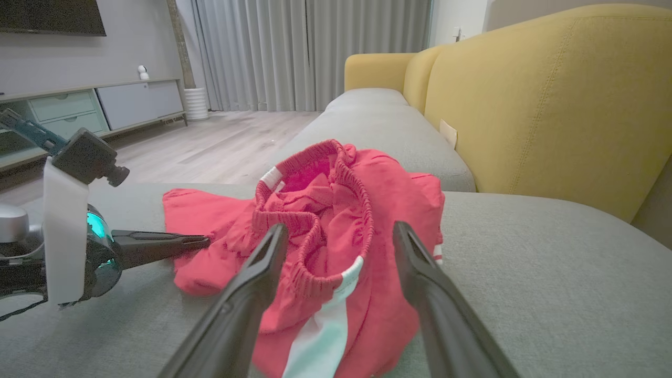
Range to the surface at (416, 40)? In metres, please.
3.178 m
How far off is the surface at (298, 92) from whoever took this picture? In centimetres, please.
364.6 cm
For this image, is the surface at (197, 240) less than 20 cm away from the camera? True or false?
False
